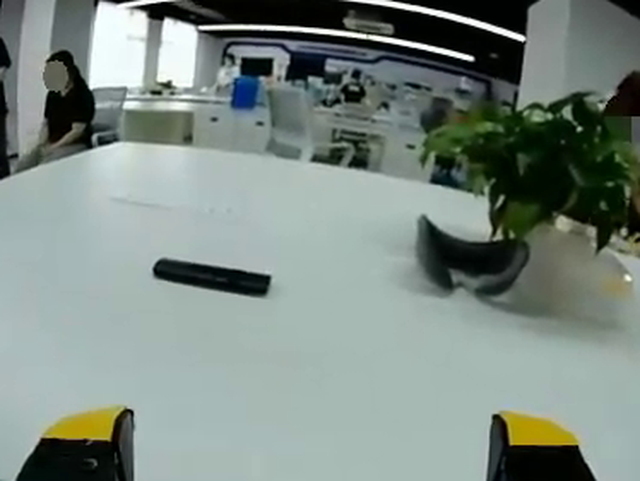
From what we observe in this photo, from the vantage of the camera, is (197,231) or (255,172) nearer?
(197,231)

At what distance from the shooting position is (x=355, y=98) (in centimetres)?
512.4

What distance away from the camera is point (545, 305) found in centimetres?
47.1

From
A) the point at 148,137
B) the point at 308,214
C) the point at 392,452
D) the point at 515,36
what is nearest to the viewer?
the point at 392,452

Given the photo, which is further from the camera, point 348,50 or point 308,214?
point 348,50

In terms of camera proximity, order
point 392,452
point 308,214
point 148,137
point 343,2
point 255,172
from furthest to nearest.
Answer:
point 343,2 → point 148,137 → point 255,172 → point 308,214 → point 392,452

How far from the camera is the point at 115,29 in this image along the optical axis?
4.26m

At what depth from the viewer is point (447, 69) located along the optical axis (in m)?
5.30

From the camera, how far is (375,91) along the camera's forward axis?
5188mm

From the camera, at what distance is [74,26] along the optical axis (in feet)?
10.09

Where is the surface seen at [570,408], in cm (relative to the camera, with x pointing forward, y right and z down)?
(27.8, 26.1, 17.2)

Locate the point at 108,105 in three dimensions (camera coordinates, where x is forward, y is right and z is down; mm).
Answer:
(2307, -1626, -1055)

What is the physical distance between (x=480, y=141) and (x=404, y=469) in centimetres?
49.2

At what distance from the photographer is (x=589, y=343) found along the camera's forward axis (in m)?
0.38

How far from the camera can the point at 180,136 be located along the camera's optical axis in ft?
11.60

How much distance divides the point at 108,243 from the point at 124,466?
48.5 centimetres

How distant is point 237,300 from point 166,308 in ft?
0.27

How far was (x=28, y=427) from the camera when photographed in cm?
18.2

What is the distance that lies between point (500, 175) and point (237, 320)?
1.358 ft

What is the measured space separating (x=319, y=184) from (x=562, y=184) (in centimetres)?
61.7

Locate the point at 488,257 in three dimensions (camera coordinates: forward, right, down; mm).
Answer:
(505, 255, 26)

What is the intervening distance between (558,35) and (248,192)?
3.06 m

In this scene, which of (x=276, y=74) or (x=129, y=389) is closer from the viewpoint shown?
(x=129, y=389)
